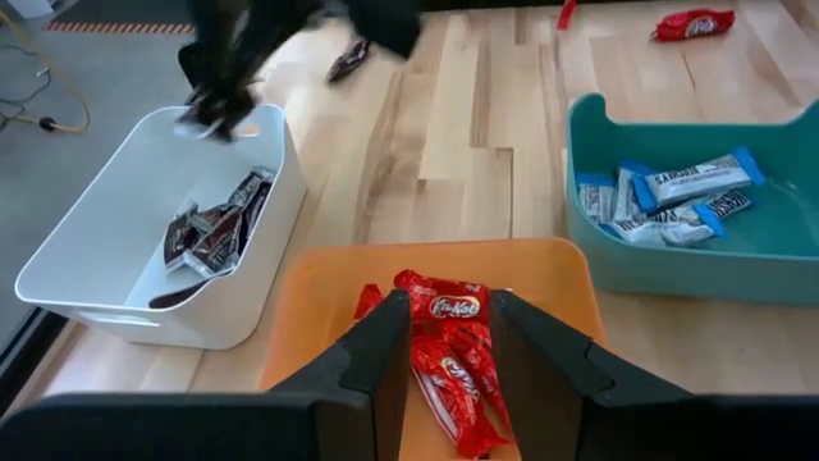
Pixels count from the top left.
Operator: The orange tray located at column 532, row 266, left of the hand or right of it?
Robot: right
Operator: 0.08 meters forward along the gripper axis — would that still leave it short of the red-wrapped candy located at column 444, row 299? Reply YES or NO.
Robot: YES
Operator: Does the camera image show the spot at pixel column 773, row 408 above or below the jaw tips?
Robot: below
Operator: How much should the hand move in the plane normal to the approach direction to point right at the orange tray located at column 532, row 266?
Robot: 6.8 centimeters right, then 5.7 centimeters down
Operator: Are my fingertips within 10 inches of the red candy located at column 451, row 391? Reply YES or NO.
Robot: YES
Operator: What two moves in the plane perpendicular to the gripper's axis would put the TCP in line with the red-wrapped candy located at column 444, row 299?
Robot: 1.0 centimeters right, then 7.9 centimeters down
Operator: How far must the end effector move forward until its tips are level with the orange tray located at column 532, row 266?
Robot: 15.1 centimeters
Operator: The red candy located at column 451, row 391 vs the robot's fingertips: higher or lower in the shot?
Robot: lower
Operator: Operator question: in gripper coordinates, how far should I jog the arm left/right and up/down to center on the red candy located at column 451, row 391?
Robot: 1.2 centimeters right, then 12.0 centimeters down
